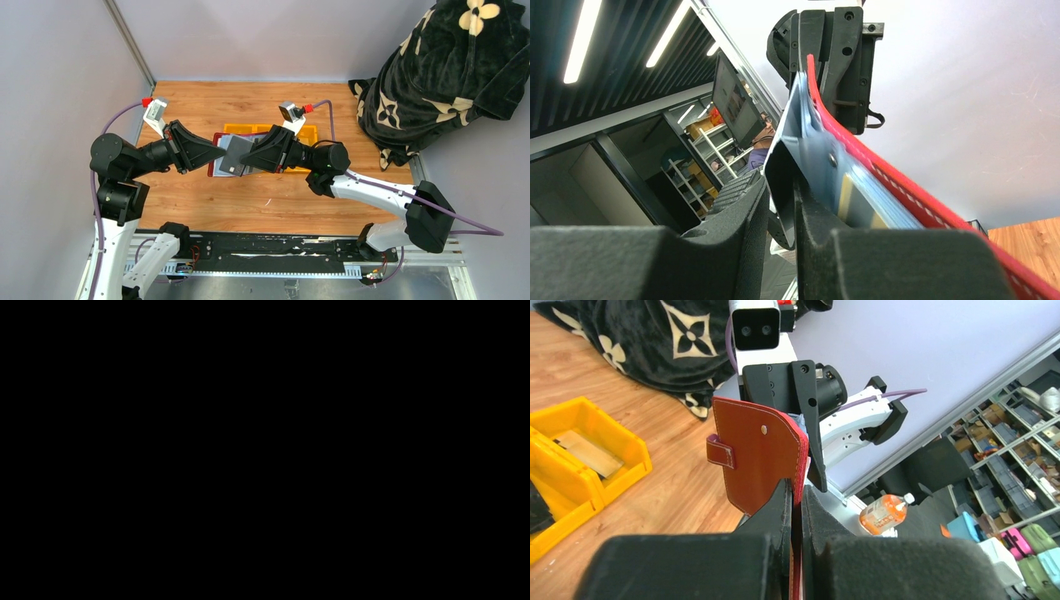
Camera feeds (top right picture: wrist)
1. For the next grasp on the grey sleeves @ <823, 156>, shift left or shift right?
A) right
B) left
A)
